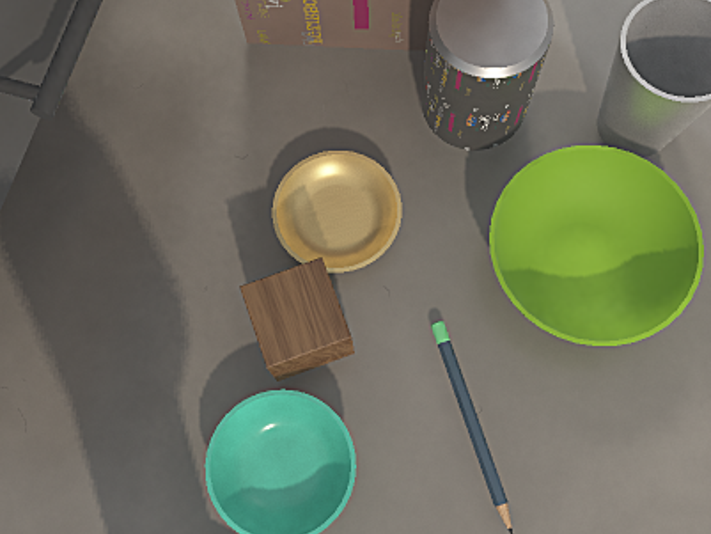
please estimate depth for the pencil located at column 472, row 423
537 millimetres.
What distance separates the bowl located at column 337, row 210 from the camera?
585 millimetres.
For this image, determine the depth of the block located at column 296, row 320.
513 millimetres.
